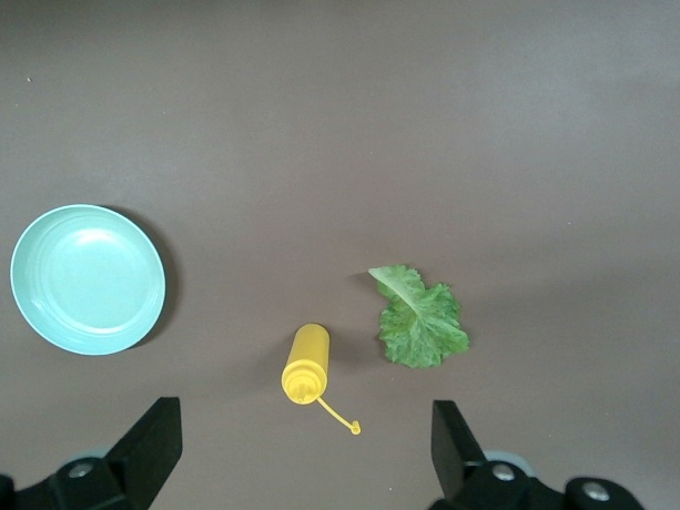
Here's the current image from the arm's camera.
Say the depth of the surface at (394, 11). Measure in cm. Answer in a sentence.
Measured from the camera, the surface at (394, 11) is 52.5 cm away.
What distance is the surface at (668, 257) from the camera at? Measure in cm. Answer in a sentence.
The estimated depth of the surface at (668, 257) from the camera is 57.2 cm.
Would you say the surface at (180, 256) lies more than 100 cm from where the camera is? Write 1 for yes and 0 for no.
0
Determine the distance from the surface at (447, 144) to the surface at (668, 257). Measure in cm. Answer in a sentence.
A straight line from the surface at (447, 144) to the surface at (668, 257) would be 33.7 cm long.
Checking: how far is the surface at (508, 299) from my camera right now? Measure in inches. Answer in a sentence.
From the lens, the surface at (508, 299) is about 22.8 in away.
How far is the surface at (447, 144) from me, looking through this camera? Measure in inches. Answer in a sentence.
The surface at (447, 144) appears at a camera distance of 21.6 in.
